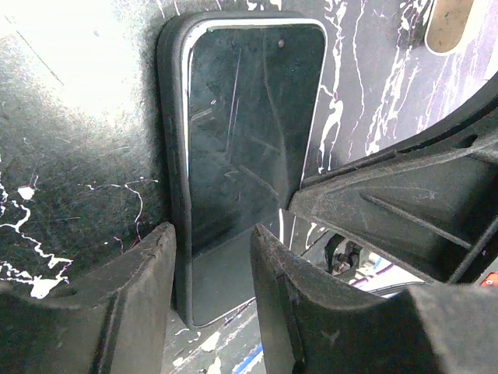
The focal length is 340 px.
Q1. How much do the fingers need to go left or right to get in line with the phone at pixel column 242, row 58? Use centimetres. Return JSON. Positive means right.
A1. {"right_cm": 1.2}

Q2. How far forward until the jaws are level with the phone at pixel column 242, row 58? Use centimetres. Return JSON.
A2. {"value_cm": 3.0}

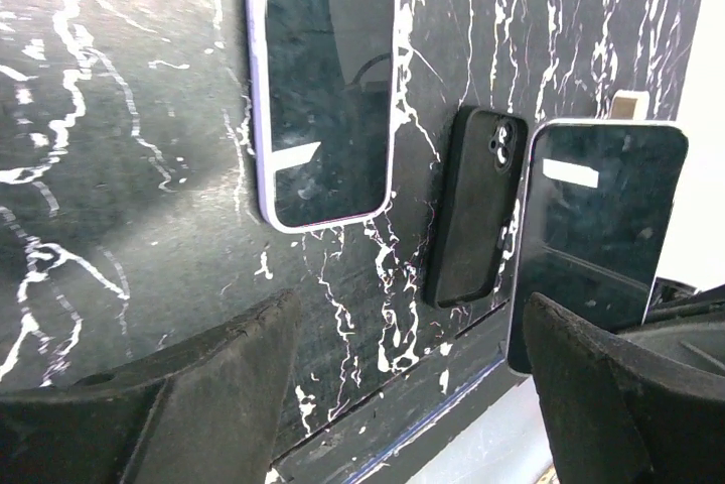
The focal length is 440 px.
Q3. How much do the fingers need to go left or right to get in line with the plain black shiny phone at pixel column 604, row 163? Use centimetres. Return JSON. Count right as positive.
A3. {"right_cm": 8.9}

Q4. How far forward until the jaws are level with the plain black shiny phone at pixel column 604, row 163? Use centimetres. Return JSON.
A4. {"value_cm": 7.5}

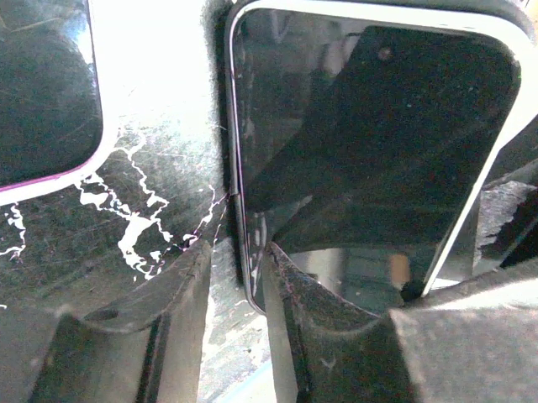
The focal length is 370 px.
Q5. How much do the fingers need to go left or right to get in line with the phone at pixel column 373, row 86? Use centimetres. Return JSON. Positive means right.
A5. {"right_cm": 3.9}

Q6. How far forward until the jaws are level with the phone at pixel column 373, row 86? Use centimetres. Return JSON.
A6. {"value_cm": 0.6}

